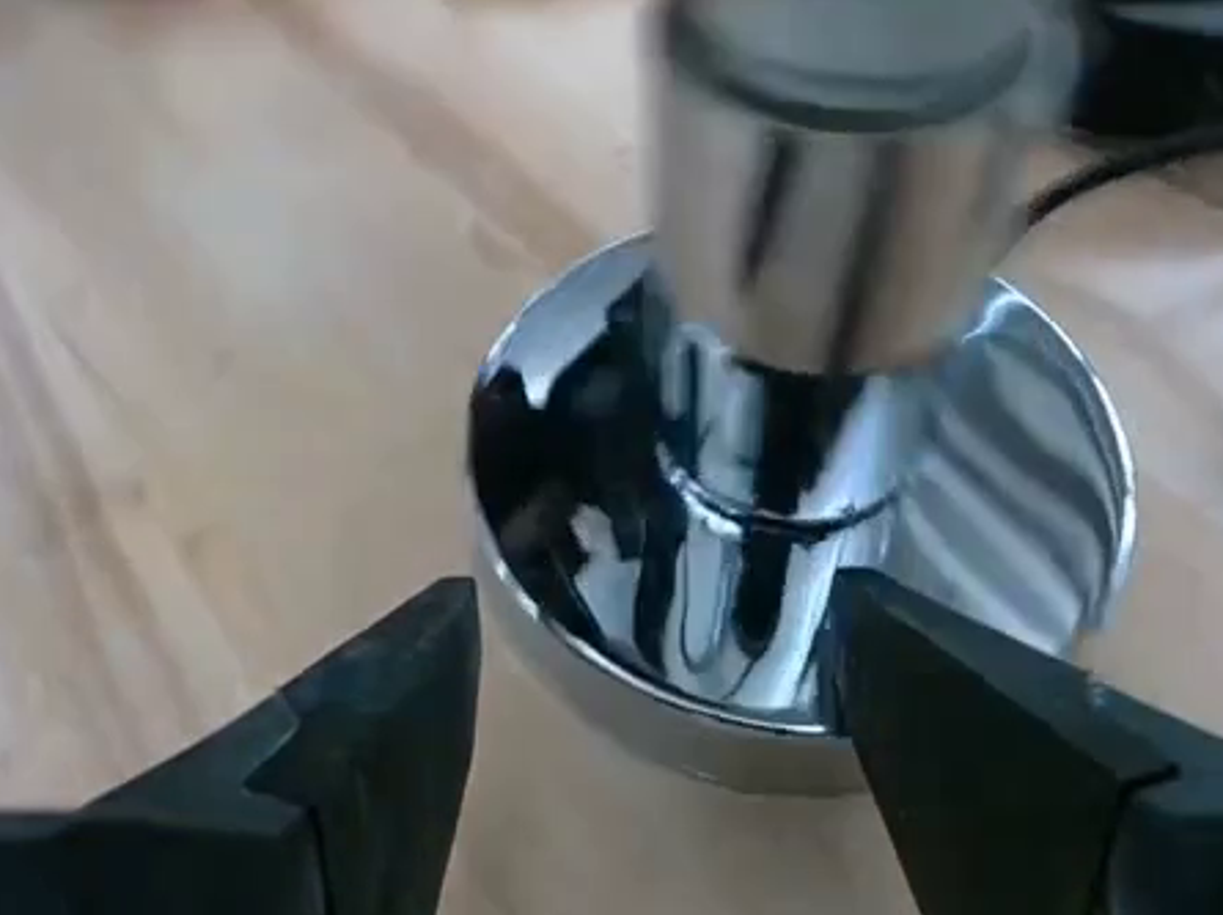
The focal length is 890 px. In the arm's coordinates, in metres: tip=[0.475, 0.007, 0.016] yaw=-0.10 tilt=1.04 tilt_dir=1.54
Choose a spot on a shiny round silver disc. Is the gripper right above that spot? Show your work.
Shiny round silver disc: at (713, 592)
Going straight down, the gripper lands at: (674, 636)
Offset right in the image ~ 0.005 m
Offset up in the image ~ 0.006 m
Image right, in the arm's axes = (cos(yaw), sin(yaw)) = (cos(-0.10), sin(-0.10)) = (0.995, -0.100)
Image up, in the arm's axes = (-sin(yaw), cos(yaw)) = (0.100, 0.995)
Move = offset right * image right + offset up * image up = 0.005 * (0.995, -0.100) + 0.006 * (0.100, 0.995) = (0.006, 0.005) m
Goal = tip + move = (0.475, 0.007) + (0.006, 0.005) = (0.481, 0.012) m
Distance to move = sqrt(0.006**2 + 0.005**2) = 0.008 m
Lined up (within 0.02 m)? 0.008 < 0.02, so yes
